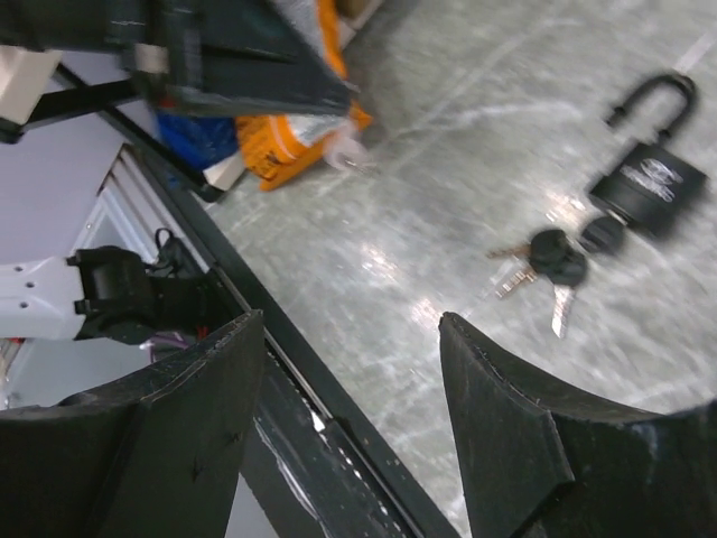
Give the depth of the black padlock at x=648, y=179 relative to the camera. Report lengths in millimetres. Tell me briefly.
287 millimetres or so.

At what distance from the camera does the spot at pixel x=280, y=48 appear, in millimetres? Tell me briefly.
Approximately 201 millimetres.

Determine the distance from the black padlock at x=648, y=179 to the key at x=552, y=259. Report lengths in millimetres. Tell me briefly.
About 79 millimetres, straight-line.

Check which of the black frame rail at x=303, y=392 and the spot at pixel x=597, y=337 is farther from the camera. Answer in a sentence.
The black frame rail at x=303, y=392 is further.

Depth reading at the key at x=552, y=259, in millimetres? Tell me briefly.
Roughly 323 millimetres from the viewpoint.

Please verify whether the lens is less than 50 millimetres from the spot at pixel x=509, y=395. Answer yes or no.
No.

